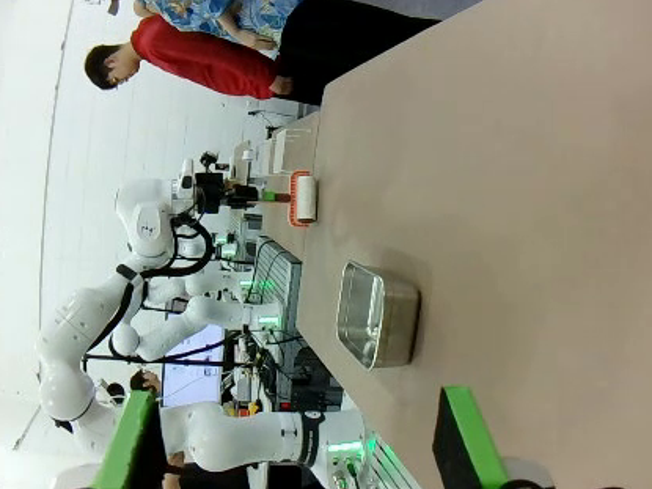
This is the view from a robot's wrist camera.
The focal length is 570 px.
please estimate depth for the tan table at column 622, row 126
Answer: 40.3 centimetres
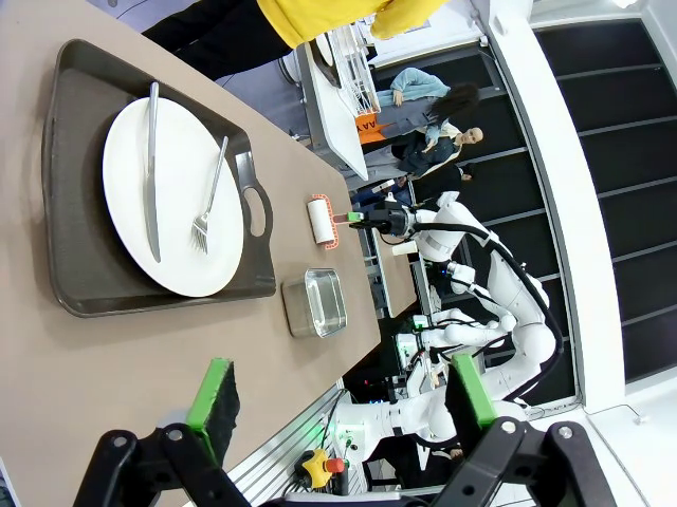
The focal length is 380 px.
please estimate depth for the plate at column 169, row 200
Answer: 42.5 centimetres
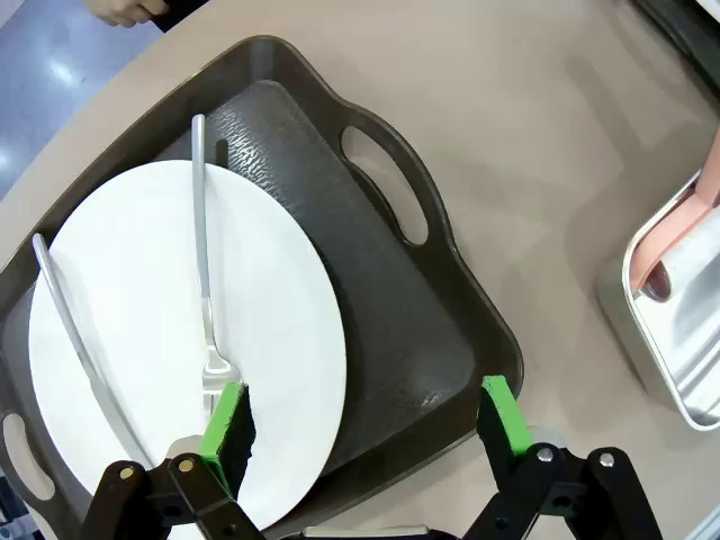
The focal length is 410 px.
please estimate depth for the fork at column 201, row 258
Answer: 22.9 centimetres
